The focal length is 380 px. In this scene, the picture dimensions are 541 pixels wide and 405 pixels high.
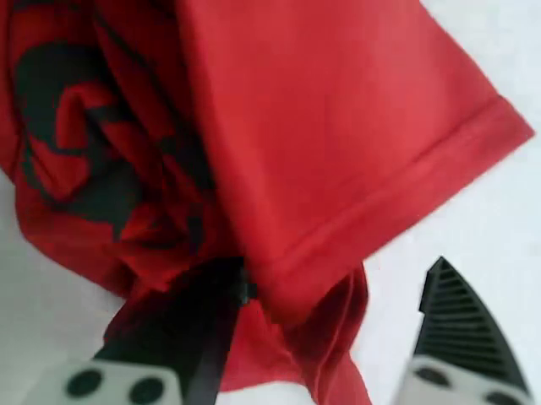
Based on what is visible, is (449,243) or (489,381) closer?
(489,381)

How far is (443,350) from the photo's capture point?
3.25 inches

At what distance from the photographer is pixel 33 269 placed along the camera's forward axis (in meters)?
0.150

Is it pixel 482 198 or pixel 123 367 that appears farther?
pixel 482 198

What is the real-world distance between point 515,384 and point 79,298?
0.489 ft

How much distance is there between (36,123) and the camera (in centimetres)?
12.1

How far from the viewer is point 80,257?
0.139m

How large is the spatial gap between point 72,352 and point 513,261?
18.9 cm

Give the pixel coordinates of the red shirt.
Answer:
[339, 126]

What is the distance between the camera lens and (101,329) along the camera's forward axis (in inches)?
6.18

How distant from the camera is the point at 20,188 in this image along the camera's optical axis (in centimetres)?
13.1

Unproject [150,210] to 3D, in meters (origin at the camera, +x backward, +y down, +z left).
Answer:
(-0.134, 0.003, 0.045)

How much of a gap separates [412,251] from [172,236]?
0.315ft

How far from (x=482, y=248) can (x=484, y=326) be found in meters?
0.080

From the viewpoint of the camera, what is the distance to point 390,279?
0.524 feet

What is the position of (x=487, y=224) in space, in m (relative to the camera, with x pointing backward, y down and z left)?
(-0.157, 0.009, -0.086)

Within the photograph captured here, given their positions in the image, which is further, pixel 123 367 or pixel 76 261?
pixel 76 261

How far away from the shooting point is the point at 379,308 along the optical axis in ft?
0.532
